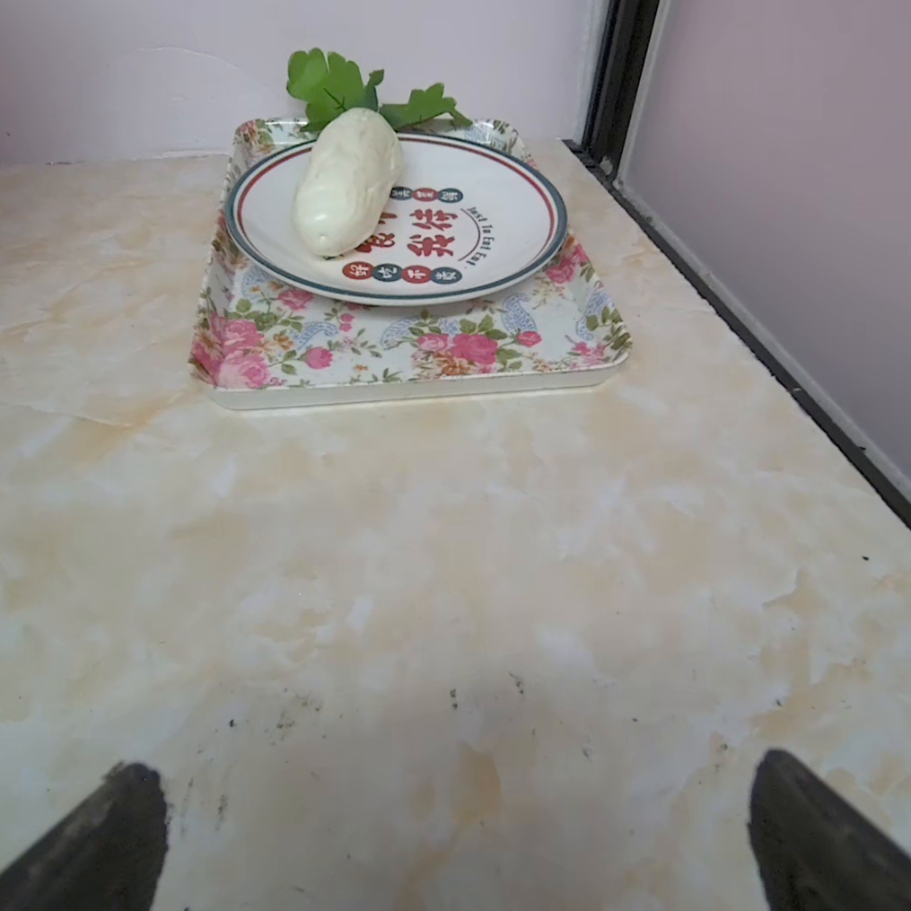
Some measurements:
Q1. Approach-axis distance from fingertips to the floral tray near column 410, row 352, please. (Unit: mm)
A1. 240 mm

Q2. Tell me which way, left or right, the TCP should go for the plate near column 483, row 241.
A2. right

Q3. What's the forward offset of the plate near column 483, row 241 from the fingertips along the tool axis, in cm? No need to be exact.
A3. 33 cm

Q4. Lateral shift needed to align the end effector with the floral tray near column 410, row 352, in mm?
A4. left 27 mm

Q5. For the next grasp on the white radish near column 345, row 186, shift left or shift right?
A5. left

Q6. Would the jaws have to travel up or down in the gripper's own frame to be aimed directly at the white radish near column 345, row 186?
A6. up

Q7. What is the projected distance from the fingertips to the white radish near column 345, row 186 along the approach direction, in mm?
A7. 292 mm

